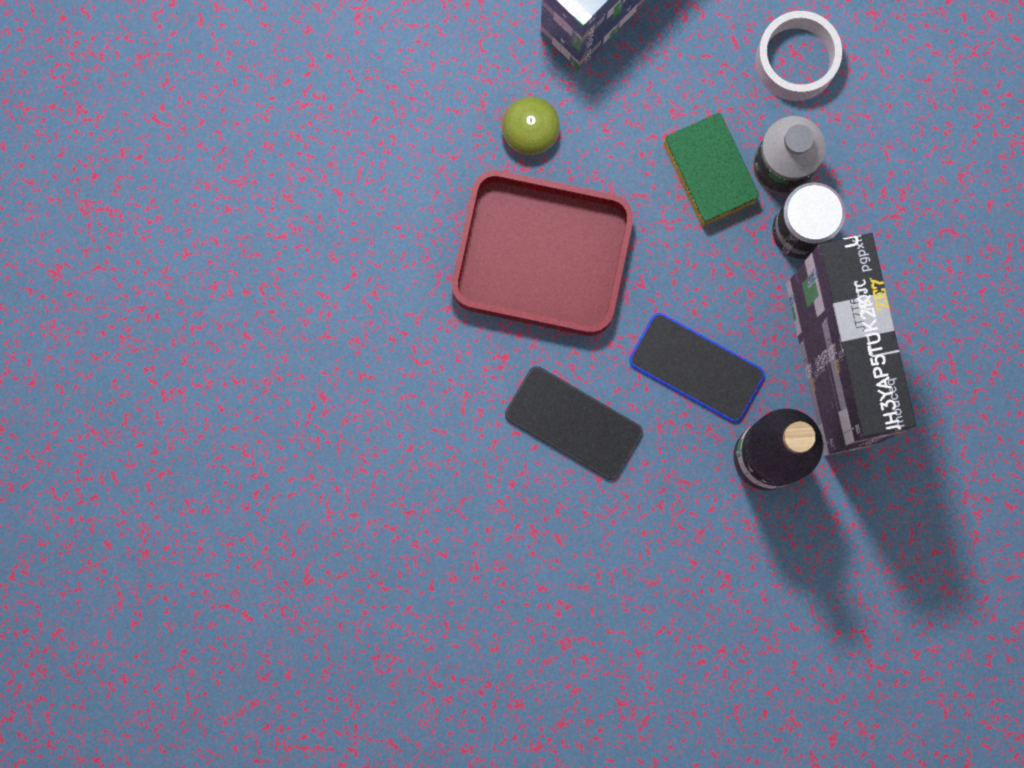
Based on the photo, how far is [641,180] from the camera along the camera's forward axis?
263.0cm

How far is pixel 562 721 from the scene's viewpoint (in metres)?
2.572

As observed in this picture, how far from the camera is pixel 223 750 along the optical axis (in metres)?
2.570

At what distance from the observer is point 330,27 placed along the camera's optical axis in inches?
104.24

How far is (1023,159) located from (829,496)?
0.440 metres

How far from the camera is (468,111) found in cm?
263.8

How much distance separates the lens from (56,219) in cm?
262.7

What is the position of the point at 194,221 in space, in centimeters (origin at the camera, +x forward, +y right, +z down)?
(262.7, -35.7, -18.3)

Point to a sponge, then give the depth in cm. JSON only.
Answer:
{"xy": [711, 169], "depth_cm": 259.3}

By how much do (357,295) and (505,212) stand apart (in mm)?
190

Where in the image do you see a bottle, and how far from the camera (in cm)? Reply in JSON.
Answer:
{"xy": [778, 449], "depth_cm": 236.4}

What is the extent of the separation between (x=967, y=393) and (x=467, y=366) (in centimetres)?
55.9

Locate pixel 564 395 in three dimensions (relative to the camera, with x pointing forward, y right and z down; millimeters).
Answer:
(2599, 58, 13)

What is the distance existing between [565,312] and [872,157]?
0.388 m

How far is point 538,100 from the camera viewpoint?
2.589 m

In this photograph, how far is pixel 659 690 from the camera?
101.40 inches
